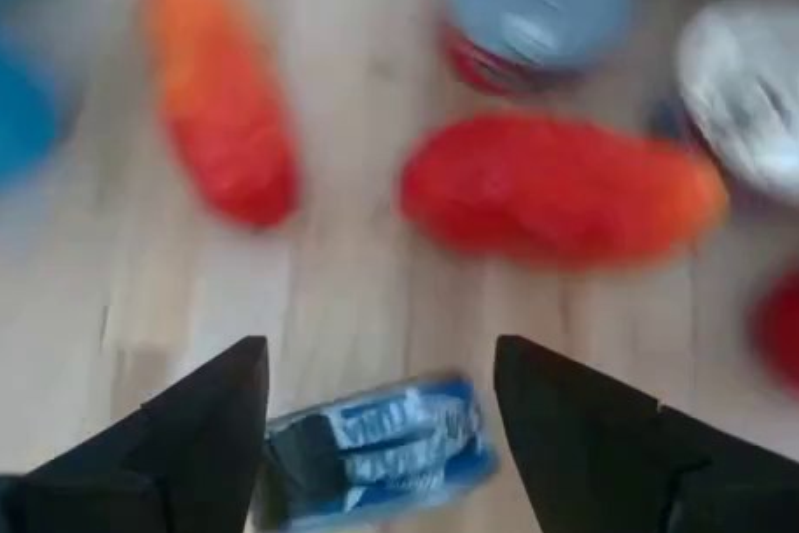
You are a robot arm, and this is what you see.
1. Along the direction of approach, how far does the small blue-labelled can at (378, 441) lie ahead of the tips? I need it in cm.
3cm
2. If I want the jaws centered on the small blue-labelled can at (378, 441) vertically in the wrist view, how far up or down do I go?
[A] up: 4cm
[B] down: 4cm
[B]
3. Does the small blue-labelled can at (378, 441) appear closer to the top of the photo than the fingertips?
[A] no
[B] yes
[A]
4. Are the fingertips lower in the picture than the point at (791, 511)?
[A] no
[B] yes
[A]
